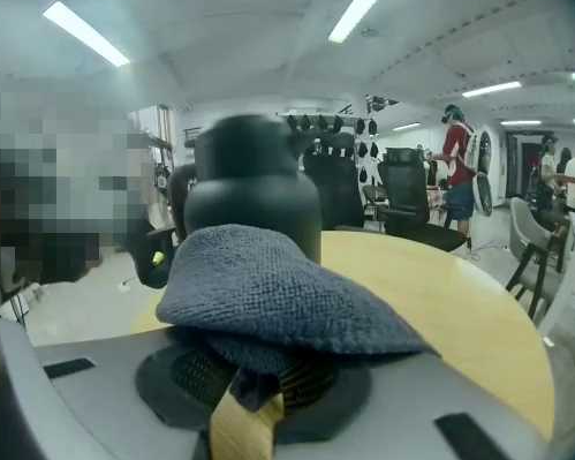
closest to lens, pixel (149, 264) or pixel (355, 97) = Pixel (149, 264).
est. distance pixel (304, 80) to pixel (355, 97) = 1.18 m.
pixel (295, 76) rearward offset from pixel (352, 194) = 1.61 m.
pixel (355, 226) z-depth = 1.19 m.
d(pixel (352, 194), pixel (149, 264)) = 1.47 m.
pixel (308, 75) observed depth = 2.85 m.
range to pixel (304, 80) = 2.89 m.
